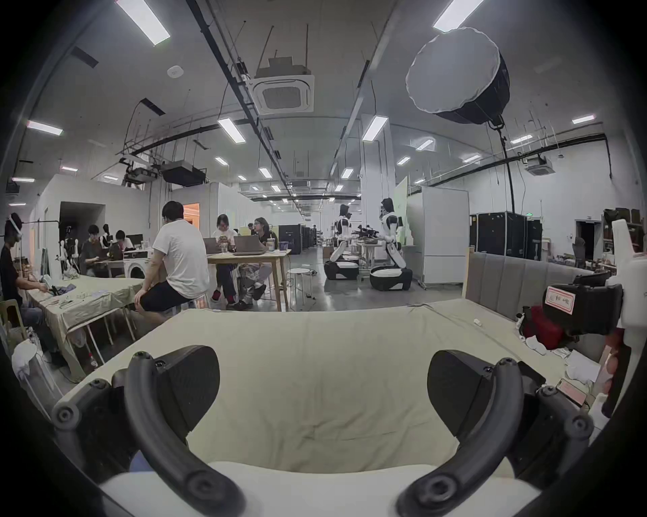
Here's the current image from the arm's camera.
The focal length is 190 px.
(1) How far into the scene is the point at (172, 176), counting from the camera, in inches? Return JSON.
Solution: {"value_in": 187.5}
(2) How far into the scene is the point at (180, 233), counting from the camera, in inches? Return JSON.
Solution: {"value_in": 48.4}
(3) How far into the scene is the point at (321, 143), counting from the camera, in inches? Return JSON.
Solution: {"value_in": 272.2}
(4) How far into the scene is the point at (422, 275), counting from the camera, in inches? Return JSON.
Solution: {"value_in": 121.9}
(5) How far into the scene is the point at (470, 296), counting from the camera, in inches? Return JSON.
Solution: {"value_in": 43.3}
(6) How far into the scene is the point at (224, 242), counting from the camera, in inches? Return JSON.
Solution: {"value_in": 88.5}
